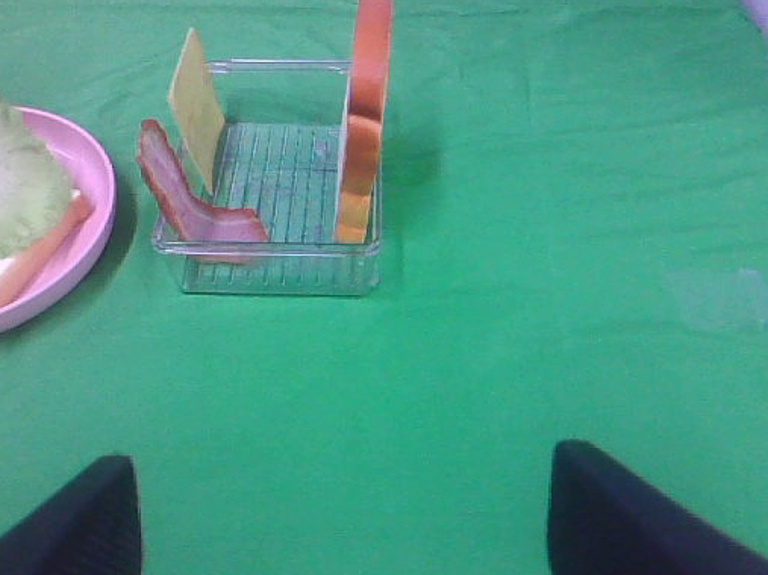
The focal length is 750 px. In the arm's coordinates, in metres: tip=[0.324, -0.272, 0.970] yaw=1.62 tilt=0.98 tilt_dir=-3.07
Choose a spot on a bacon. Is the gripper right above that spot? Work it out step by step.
Bacon: pixel (199, 221)
Going straight down, the gripper lands: below the image
Gap right in the image: about -0.087 m
Gap up in the image: about 0.286 m
Image right, in the arm's axes = (cos(yaw), sin(yaw)) = (cos(1.62), sin(1.62)) = (-0.049, 0.999)
Image up, in the arm's axes = (-sin(yaw), cos(yaw)) = (-0.999, -0.049)
Move = gap right * image right + gap up * image up = -0.087 * (-0.049, 0.999) + 0.286 * (-0.999, -0.049) = (-0.281, -0.101) m
Goal = tip + move = (0.324, -0.272) + (-0.281, -0.101) = (0.043, -0.373) m
Distance to move = sqrt((-0.281)^2 + (-0.101)^2) = 0.299 m
Lined up (within 0.02 m)? 0.299 >= 0.02, so no
